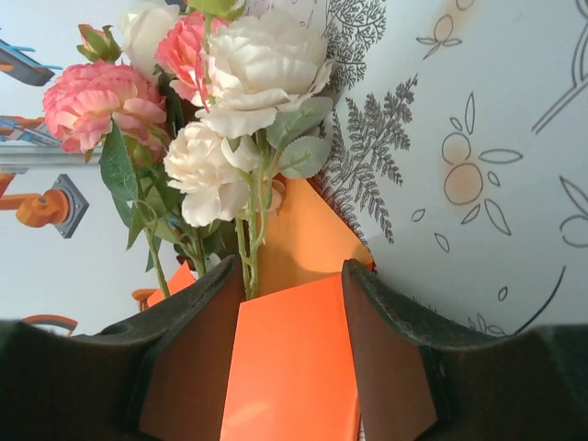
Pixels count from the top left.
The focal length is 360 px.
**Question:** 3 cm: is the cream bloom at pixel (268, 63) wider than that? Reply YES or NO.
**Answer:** YES

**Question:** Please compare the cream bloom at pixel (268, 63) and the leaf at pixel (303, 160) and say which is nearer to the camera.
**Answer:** the cream bloom

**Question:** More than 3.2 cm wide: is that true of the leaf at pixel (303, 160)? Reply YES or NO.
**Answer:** NO

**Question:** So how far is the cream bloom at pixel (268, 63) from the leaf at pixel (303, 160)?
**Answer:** 4.2 cm

